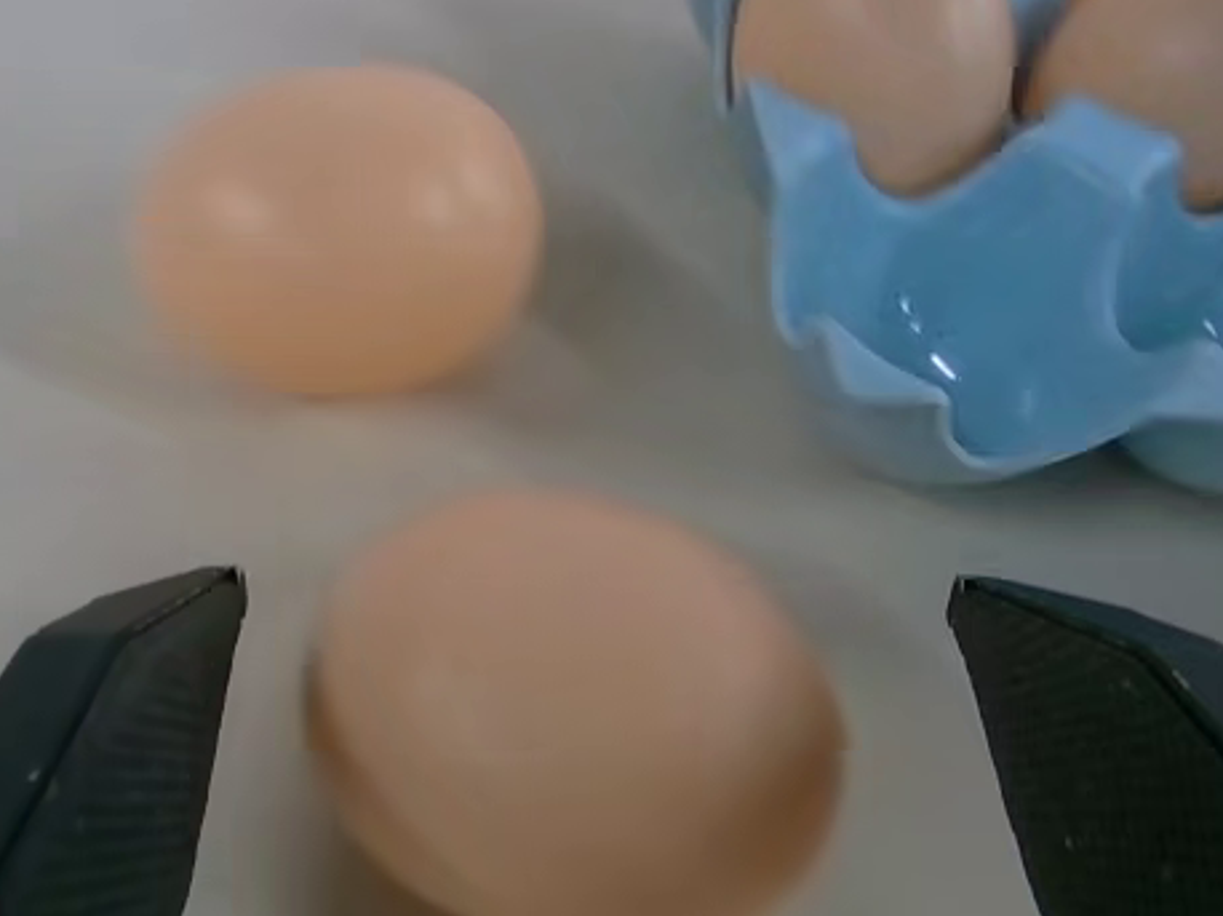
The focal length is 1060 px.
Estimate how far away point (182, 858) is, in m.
0.081
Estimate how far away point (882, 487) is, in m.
0.135
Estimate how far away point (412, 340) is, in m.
0.126
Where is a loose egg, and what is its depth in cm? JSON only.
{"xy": [572, 711], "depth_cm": 8.0}
